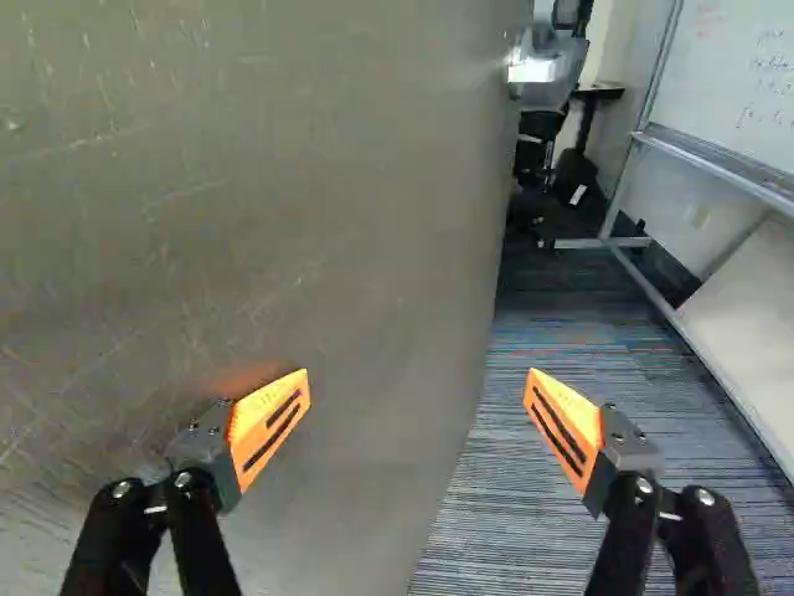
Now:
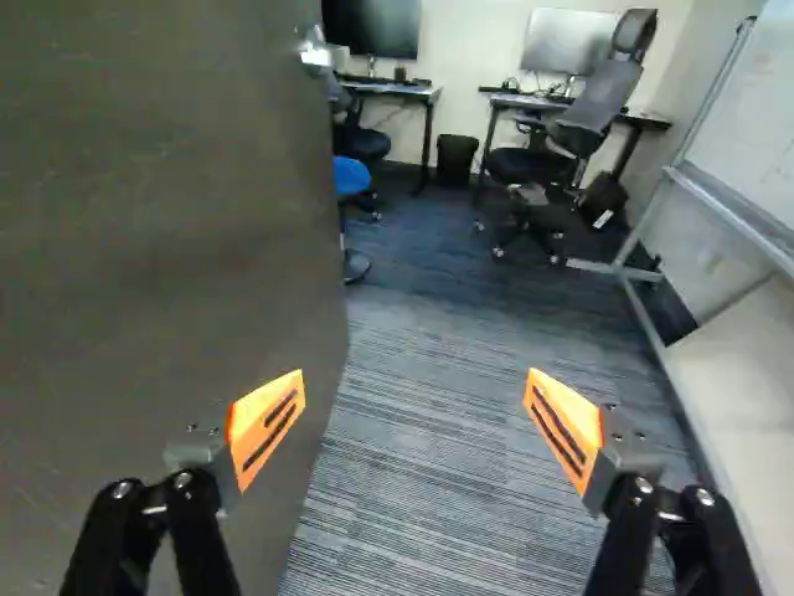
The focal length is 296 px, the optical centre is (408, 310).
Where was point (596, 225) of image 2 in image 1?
[572, 202]
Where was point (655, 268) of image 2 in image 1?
[642, 233]
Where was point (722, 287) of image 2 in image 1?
[715, 238]
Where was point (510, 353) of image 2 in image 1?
[522, 349]
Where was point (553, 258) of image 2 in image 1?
[540, 243]
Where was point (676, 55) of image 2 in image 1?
[614, 22]
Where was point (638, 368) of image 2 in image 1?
[652, 337]
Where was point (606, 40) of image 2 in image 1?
[545, 20]
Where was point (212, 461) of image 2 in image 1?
on the gripper
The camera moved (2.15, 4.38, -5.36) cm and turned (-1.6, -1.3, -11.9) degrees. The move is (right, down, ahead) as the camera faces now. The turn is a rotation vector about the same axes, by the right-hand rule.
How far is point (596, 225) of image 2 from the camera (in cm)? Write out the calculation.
In image 1: (572, 202)
Lens distortion: small
With the camera's turn undone = (572, 202) rotated by (1.6, 1.3, 11.9) degrees = (603, 229)
Disparity in x = 603 - 596 = 7 px, too small to triangulate
Depth by eye ~ 230.5 cm
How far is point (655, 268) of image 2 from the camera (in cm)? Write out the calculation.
In image 1: (642, 233)
Lens distortion: small
With the camera's turn undone = (642, 233) rotated by (1.6, 1.3, 11.9) degrees = (666, 275)
Disparity in x = 666 - 655 = 11 px
Pixels from centre = 666 - 408 = 258 px
Depth = (focal length * move right - pixels from centre * move ahead) / disparity = (296 * 2.15 - 258 * (-5.36)) / 11 = (636.4 - (-1382.88)) / 11 = 2019.28 / 11 = 183.6 cm
